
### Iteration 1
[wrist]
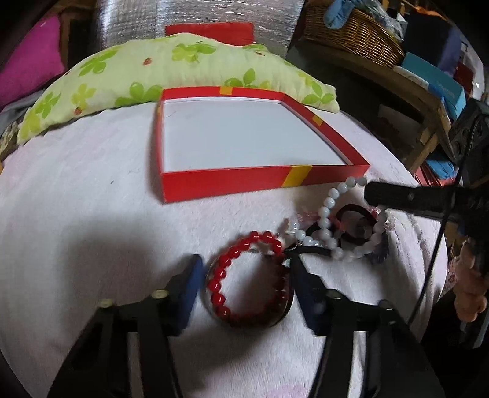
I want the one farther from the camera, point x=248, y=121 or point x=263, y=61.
Point x=263, y=61.

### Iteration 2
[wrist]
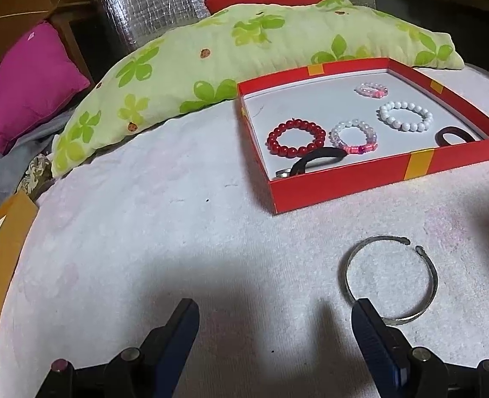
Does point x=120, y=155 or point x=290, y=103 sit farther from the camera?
Point x=120, y=155.
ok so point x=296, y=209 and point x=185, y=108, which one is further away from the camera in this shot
Point x=185, y=108.
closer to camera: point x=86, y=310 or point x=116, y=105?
Point x=86, y=310.

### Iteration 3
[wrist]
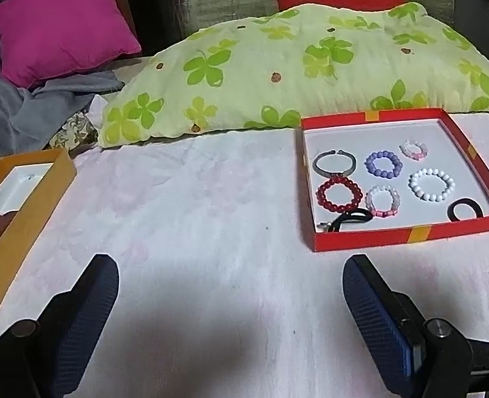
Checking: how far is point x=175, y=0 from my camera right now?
103 cm.
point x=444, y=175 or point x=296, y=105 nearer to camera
Point x=444, y=175.
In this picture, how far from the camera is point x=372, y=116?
55 cm.
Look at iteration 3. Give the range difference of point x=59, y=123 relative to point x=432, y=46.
11 cm.
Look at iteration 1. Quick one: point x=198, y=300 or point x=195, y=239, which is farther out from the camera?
Point x=195, y=239.
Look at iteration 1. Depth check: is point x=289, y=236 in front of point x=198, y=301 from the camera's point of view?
No.
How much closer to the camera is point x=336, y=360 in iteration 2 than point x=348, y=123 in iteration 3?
45 cm.
